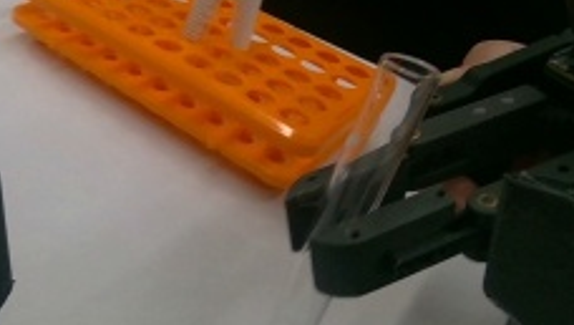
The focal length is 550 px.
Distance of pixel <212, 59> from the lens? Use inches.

The depth is 13.0 in.

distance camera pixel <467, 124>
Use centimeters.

18.0 cm, roughly.

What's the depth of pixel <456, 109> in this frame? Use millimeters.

Close to 187 mm.

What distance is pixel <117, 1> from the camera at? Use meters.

Pixel <117, 1> sits about 0.363 m away.

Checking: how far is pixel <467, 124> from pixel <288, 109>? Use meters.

approx 0.143 m

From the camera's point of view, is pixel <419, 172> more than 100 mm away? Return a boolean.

True

